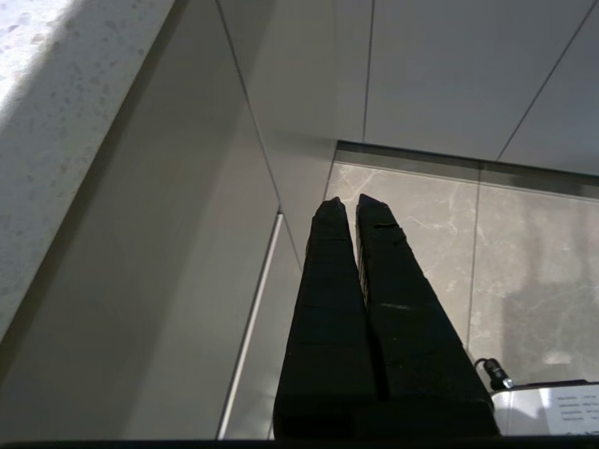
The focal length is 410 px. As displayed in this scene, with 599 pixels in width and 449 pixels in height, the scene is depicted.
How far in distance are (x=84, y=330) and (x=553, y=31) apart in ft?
2.371

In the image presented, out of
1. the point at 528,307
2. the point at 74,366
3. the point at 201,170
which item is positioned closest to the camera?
the point at 74,366

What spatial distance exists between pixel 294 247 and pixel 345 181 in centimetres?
36.6

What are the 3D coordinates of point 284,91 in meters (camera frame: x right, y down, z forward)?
(-0.018, -0.155, 0.474)

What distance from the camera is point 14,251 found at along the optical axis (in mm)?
130

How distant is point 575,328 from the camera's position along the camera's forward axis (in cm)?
84.5

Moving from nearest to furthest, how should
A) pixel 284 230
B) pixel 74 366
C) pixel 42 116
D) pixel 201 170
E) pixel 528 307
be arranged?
pixel 42 116 → pixel 74 366 → pixel 201 170 → pixel 284 230 → pixel 528 307

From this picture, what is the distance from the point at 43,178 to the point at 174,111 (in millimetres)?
121

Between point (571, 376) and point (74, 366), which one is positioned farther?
point (571, 376)

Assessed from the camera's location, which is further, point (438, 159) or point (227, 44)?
point (438, 159)

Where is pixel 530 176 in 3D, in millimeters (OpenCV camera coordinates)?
(561, -117, 962)

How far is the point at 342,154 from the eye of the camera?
102.0 centimetres

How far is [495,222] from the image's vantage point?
0.935m

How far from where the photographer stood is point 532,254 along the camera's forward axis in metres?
0.901

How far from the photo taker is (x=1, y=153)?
0.394 ft

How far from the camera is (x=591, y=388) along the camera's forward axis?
0.607 meters

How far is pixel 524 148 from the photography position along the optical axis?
85.7 cm

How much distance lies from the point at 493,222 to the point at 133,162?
90.4 centimetres

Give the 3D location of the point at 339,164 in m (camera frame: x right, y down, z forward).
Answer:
(0.098, -0.151, 1.012)

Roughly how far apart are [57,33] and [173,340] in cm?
22.1

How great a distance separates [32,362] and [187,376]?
7.33 inches

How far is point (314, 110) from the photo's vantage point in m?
0.665

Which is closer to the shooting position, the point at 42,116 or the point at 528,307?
the point at 42,116
